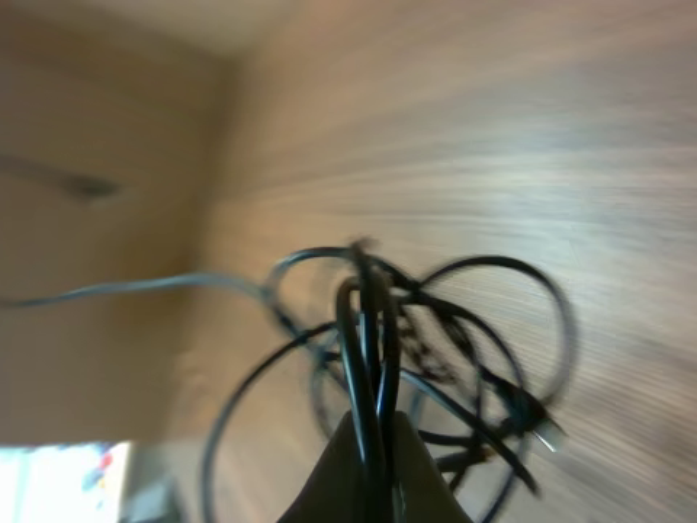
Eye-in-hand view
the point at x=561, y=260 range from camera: 25.3 centimetres.
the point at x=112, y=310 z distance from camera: 90.2 centimetres.
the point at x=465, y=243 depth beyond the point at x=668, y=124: 10.6 centimetres.
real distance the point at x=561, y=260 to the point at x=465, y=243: 7.7 centimetres.
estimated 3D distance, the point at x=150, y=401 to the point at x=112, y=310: 20.1 centimetres.
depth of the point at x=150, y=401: 95.8 centimetres.
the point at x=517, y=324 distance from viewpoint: 27.2 centimetres.
